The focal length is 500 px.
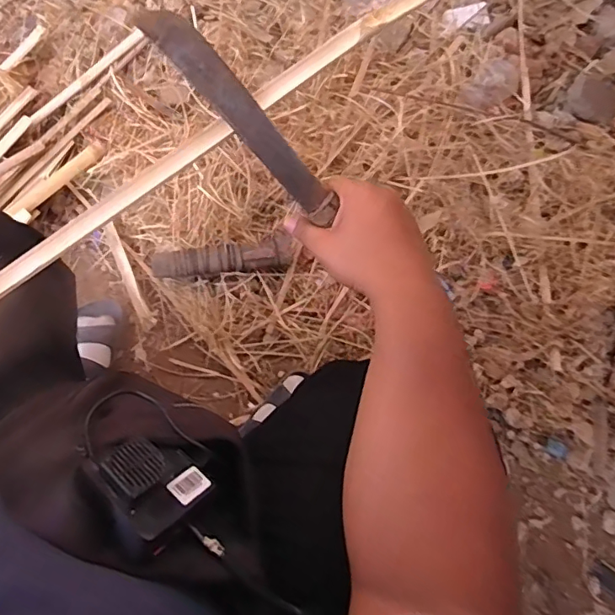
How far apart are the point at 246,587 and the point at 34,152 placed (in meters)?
0.785

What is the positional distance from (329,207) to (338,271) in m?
0.059

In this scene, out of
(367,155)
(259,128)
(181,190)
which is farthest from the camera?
(367,155)

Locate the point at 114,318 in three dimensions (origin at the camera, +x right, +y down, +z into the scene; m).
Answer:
(-0.328, 0.016, 0.808)

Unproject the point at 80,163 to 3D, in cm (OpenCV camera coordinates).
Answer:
(-40.9, -25.9, 82.3)

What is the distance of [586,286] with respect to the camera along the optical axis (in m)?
0.896

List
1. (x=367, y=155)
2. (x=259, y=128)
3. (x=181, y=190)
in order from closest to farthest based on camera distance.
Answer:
1. (x=259, y=128)
2. (x=181, y=190)
3. (x=367, y=155)

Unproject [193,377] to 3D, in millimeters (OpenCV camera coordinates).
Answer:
(-195, 110, 822)

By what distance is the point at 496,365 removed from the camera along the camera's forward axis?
91.2cm

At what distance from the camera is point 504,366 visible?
0.912 meters

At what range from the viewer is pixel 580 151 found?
0.953 meters

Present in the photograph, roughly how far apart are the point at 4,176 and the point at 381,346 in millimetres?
758

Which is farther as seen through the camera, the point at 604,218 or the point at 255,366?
the point at 604,218

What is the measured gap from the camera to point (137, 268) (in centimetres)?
84.5

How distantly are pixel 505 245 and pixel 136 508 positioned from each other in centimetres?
76.8

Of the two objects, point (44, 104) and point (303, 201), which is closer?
point (303, 201)

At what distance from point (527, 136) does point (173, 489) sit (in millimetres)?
882

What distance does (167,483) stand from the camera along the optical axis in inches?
14.67

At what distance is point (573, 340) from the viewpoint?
0.879 meters

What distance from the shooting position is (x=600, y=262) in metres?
0.924

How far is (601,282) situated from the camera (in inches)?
35.69

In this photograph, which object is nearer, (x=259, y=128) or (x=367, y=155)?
(x=259, y=128)

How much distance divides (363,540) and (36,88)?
0.949 m
